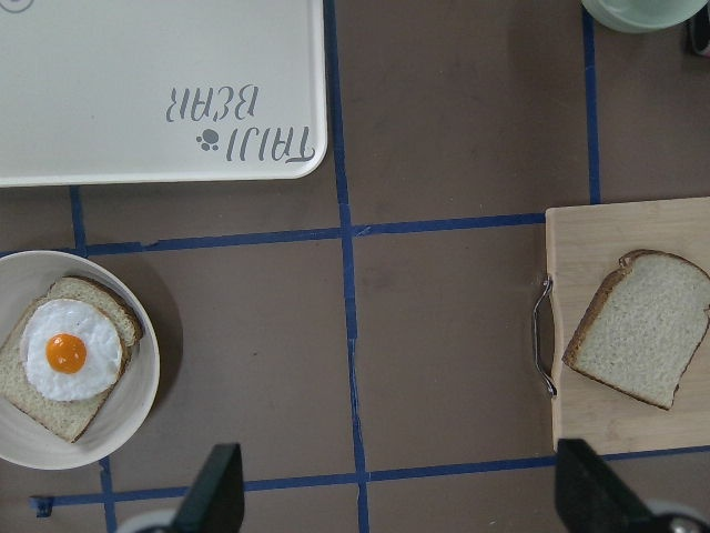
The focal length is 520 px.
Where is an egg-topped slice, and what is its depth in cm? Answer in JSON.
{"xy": [70, 344], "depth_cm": 45.2}
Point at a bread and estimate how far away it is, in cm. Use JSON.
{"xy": [639, 333], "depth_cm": 46.9}
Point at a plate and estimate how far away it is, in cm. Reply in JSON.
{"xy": [28, 272], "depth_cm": 46.1}
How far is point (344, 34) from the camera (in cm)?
46.5
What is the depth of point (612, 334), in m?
0.468
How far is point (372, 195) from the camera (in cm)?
47.8
